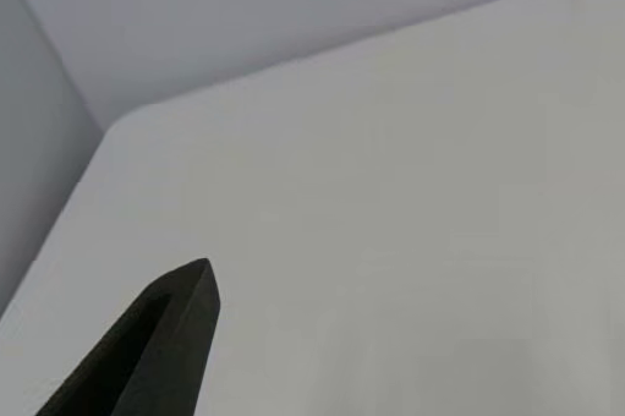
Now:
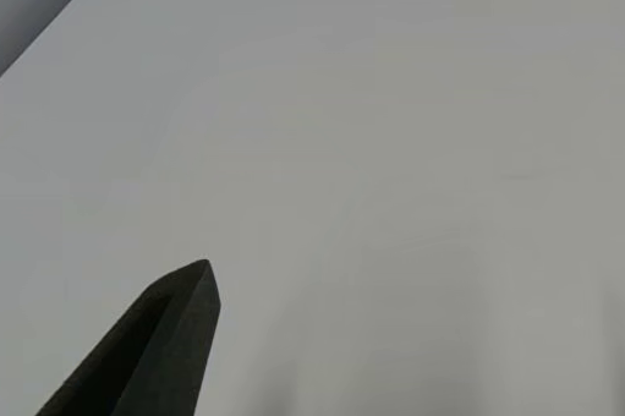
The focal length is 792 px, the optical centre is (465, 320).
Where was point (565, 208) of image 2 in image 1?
[547, 298]
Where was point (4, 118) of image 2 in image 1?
[35, 306]
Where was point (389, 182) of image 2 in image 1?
[384, 303]
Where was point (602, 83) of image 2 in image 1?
[564, 166]
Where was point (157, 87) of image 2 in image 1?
[165, 250]
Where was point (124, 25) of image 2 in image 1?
[127, 194]
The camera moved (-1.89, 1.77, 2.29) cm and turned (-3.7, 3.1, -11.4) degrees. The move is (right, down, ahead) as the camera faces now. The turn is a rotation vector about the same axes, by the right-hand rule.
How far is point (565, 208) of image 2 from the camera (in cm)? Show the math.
Match in image 1: (547, 298)
Lens distortion: small
With the camera's turn undone = (547, 298) rotated by (3.7, -3.1, 11.4) degrees = (512, 260)
Disparity in x = 512 - 565 = -53 px
Pixels from centre = 512 - 465 = 47 px
Depth = (focal length · move right - pixels from centre · move ahead) / disparity = (792 · (-1.89) - 47 · 2.29) / (-53) = (-1496.88 - 107.63) / (-53) = -1604.51 / (-53) = 30.3 cm
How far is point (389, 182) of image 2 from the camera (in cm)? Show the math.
Match in image 1: (384, 303)
Lens distortion: small
With the camera's turn undone = (384, 303) rotated by (3.7, -3.1, 11.4) degrees = (350, 232)
Disparity in y = 232 - 182 = 50 px
Pixels from centre = 232 - 320 = -88 px
Depth = (focal length · move down - pixels from centre · move ahead) / disparity = (792 · 1.77 - (-88) · 2.29) / 50 = (1401.84 - (-201.52)) / 50 = 1603.36 / 50 = 32.1 cm
